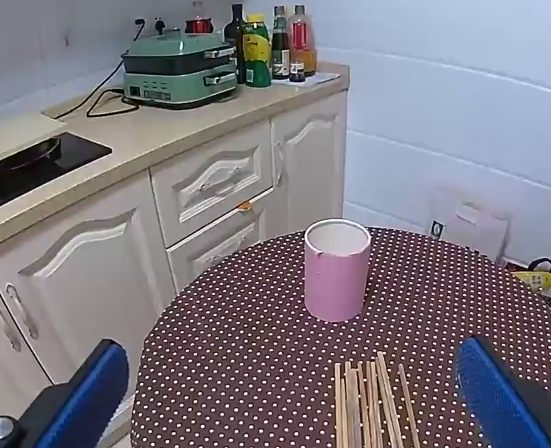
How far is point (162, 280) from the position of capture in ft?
3.154

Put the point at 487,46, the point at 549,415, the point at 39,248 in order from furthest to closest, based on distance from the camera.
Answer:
1. the point at 487,46
2. the point at 39,248
3. the point at 549,415

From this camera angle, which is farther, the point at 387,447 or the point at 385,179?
the point at 385,179

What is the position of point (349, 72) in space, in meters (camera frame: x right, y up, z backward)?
(0.244, 0.509, -1.300)

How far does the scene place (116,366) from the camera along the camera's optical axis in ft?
0.324

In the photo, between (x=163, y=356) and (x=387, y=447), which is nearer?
(x=387, y=447)

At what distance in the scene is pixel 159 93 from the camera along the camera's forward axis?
103.7 centimetres

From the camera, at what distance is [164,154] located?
0.840m

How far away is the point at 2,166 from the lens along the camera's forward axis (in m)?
0.764

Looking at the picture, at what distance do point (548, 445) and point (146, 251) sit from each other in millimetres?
907

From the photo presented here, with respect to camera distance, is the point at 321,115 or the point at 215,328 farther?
the point at 321,115

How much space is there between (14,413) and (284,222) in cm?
95.2

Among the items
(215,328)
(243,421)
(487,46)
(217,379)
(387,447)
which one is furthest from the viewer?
(487,46)

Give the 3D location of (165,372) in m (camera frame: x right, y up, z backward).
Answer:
(-0.130, -0.173, -0.446)

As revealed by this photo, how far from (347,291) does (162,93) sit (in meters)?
0.799

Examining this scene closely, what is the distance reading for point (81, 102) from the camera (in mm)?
1141

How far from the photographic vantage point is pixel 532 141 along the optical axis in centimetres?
100.2

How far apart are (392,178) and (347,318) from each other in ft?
3.170

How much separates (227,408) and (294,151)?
36.29 inches

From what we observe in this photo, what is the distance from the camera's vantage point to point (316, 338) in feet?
1.596

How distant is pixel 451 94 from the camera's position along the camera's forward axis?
1.108 metres

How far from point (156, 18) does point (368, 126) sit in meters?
0.827

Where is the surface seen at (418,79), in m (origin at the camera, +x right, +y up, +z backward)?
(0.436, 0.447, -1.156)
